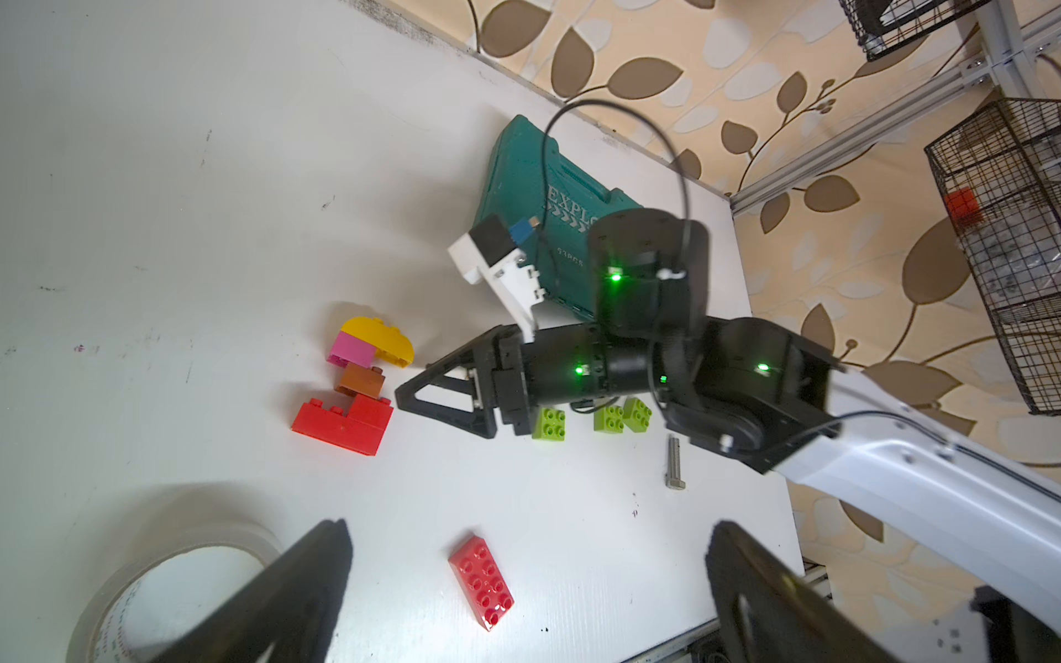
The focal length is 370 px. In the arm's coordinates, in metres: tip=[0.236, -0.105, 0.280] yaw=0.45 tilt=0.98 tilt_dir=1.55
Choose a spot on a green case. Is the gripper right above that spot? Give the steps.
Green case: at (580, 199)
Where the gripper would land: (345, 501)
Offset right in the picture ≈ 0.214 m
Offset up in the picture ≈ 0.332 m
Picture right, in the arm's axes = (cos(yaw), sin(yaw)) = (cos(0.45), sin(0.45)) = (0.900, 0.435)
Picture up, in the arm's axes = (-sin(yaw), cos(yaw)) = (-0.435, 0.900)
Move = offset right × picture right + offset up × picture up = 0.214 × (0.900, 0.435) + 0.332 × (-0.435, 0.900) = (0.048, 0.392) m
New position = tip + move = (0.236, -0.105) + (0.048, 0.392) = (0.284, 0.287) m
Distance to move = √(0.048² + 0.392²) = 0.395 m
Lined up (within 0.02 m)? 0.395 ≥ 0.02, so no
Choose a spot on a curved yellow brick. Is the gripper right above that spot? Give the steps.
Curved yellow brick: at (370, 330)
Where the gripper would land: (345, 501)
Offset right in the picture ≈ -0.006 m (measured in the arm's xy plane; from this camera angle, the point appears right of the landing spot)
Offset up in the picture ≈ 0.128 m
Picture right, in the arm's axes = (cos(yaw), sin(yaw)) = (cos(0.45), sin(0.45)) = (0.900, 0.435)
Picture up, in the arm's axes = (-sin(yaw), cos(yaw)) = (-0.435, 0.900)
Move = offset right × picture right + offset up × picture up = -0.006 × (0.900, 0.435) + 0.128 × (-0.435, 0.900) = (-0.061, 0.113) m
New position = tip + move = (0.236, -0.105) + (-0.061, 0.113) = (0.175, 0.008) m
Distance to move = √((-0.061)² + 0.113²) = 0.128 m
Lined up (within 0.02 m)? 0.128 ≥ 0.02, so no
